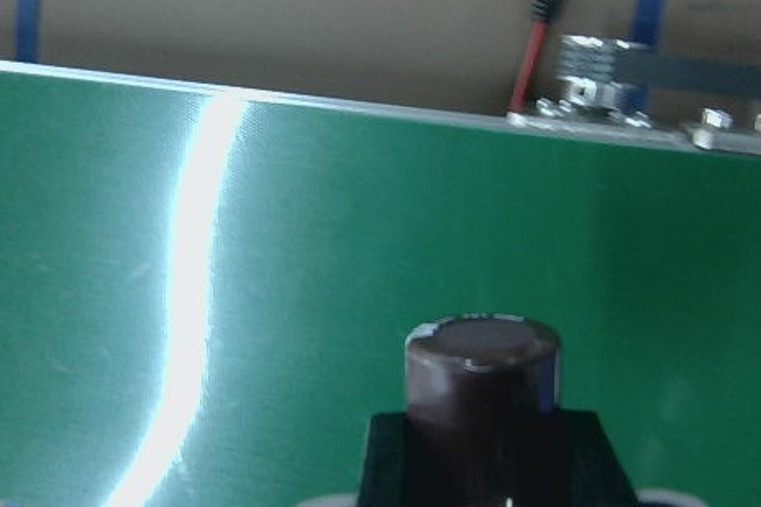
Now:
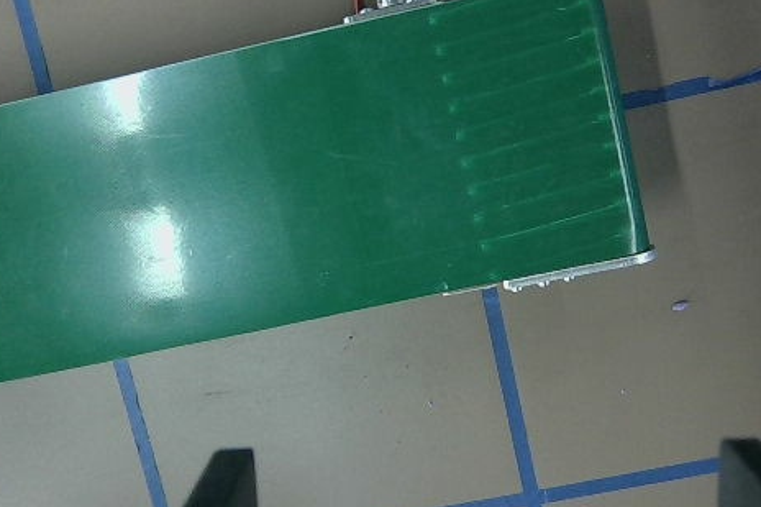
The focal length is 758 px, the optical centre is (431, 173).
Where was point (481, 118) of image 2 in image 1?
[686, 360]
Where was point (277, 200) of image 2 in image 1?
[306, 360]
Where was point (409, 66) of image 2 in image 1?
[598, 233]
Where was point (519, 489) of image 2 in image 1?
out of view
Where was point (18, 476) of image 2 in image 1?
out of view
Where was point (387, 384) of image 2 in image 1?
out of view
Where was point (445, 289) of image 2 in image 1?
out of view
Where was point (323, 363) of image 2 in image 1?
out of view
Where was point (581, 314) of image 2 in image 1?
out of view
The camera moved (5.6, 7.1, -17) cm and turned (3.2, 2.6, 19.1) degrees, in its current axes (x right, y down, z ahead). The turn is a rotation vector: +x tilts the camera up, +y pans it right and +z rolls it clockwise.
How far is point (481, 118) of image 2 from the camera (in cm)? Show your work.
In image 1: (686, 360)
Lens distortion: small
With the camera's turn undone = (686, 360) rotated by (-3.2, -2.6, -19.1) degrees = (705, 313)
Parallax in x = 705 - 481 = 224 px
Pixels from centre = 705 - 431 = 274 px
Depth = (focal length * move right - pixels from centre * move ahead) / parallax = (758 * 5.6 - 274 * (-17)) / 224 = (4244.8 - (-4658)) / 224 = 8902.8 / 224 = 39.7 cm
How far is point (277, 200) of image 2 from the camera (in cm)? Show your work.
In image 1: (306, 360)
Lens distortion: small
With the camera's turn undone = (306, 360) rotated by (-3.2, -2.6, -19.1) degrees = (346, 444)
Parallax in y = 444 - 200 = 244 px
Pixels from centre = 444 - 173 = 271 px
Depth = (focal length * move down - pixels from centre * move ahead) / parallax = (758 * 7.1 - 271 * (-17)) / 244 = (5381.8 - (-4607)) / 244 = 9988.8 / 244 = 40.9 cm
